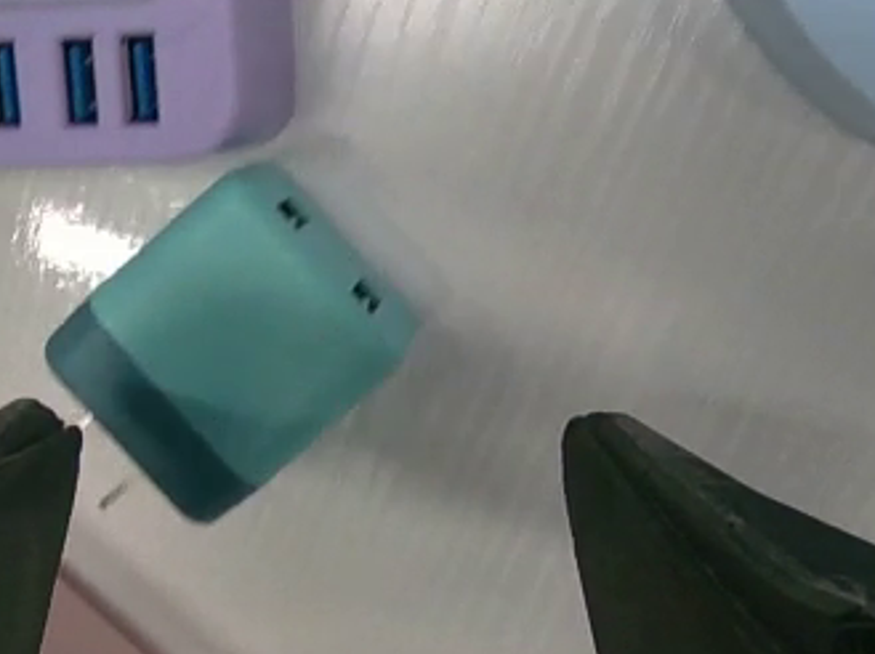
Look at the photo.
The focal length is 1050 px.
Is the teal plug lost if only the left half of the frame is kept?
no
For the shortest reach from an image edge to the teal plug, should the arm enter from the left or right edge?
left
